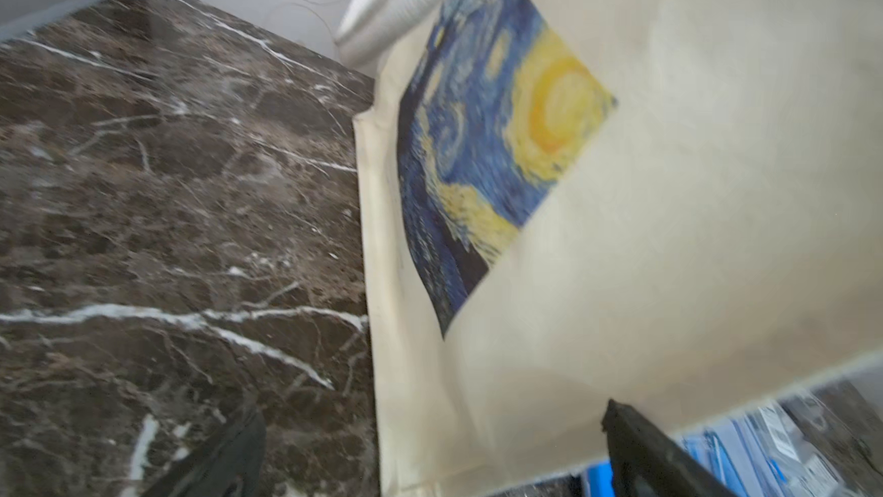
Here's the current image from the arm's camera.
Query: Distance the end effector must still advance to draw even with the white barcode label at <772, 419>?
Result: 5.9 inches
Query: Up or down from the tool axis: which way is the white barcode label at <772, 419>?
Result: down
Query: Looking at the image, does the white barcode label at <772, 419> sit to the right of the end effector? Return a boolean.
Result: true
